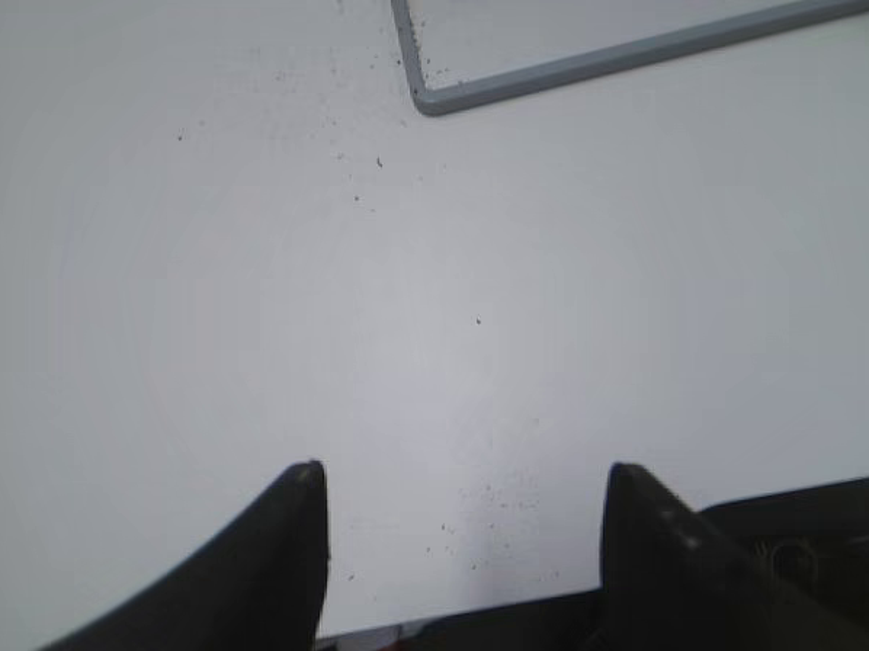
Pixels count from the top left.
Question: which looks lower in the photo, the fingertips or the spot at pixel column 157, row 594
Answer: the spot at pixel column 157, row 594

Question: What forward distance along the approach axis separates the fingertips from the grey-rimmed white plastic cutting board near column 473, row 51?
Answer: 11.3 inches

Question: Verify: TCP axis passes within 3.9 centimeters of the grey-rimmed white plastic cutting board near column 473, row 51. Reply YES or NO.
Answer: NO

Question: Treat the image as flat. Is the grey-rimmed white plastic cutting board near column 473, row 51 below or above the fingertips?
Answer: above

